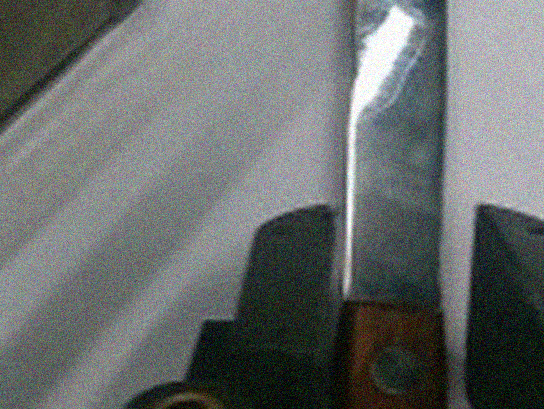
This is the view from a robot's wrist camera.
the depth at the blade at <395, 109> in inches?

4.2 in

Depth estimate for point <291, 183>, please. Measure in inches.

4.8 in

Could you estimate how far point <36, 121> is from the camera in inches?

5.0 in

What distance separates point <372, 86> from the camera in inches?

4.4 in

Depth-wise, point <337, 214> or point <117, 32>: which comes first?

Point <337, 214>

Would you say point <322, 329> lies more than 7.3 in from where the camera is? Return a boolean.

False

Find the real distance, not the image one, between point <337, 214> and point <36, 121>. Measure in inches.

2.0 in

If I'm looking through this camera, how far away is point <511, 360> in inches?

3.1 in

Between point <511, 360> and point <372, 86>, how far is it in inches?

1.8 in

